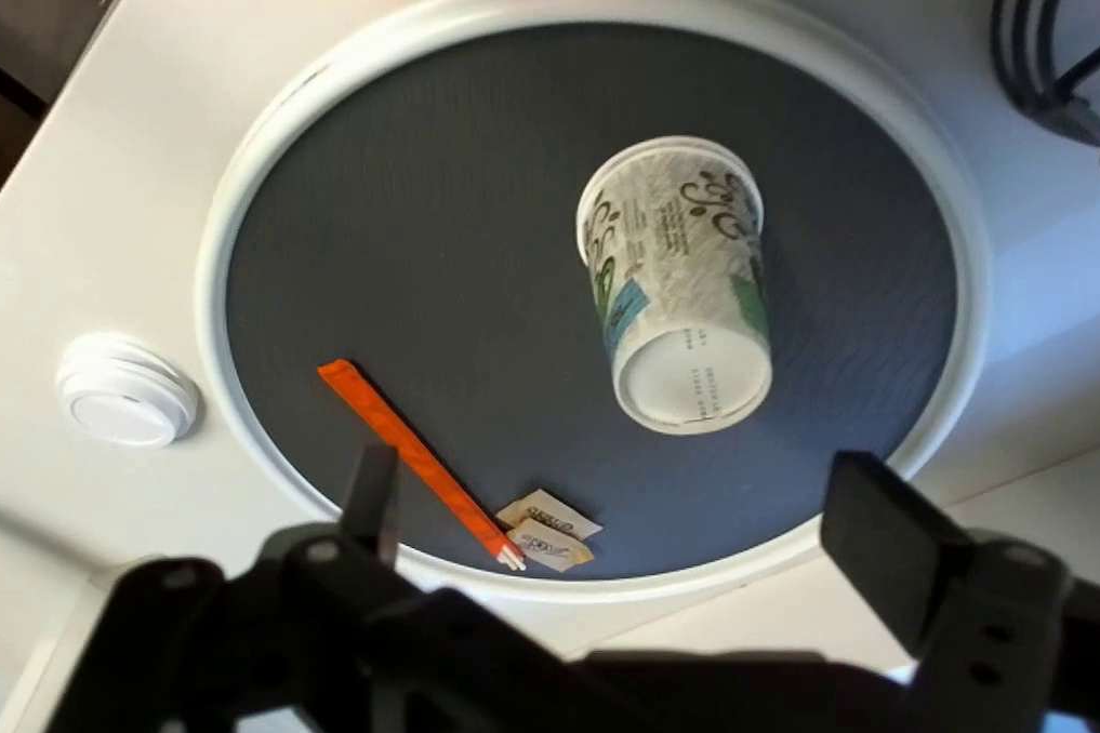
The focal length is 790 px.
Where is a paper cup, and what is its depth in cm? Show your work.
Position in the image: (668, 212)
Opposite edges: (593, 290), (759, 281)
Size in the image = sqrt((759 - 593)^2 + (290 - 281)^2) = 166 px
True size: about 7.0 cm
Depth = focal length * true size / size in the image = 790 * 7.0 / 166 = 33.3 cm
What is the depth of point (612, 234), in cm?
36.0
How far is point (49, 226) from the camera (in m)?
0.468
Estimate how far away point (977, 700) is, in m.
0.080
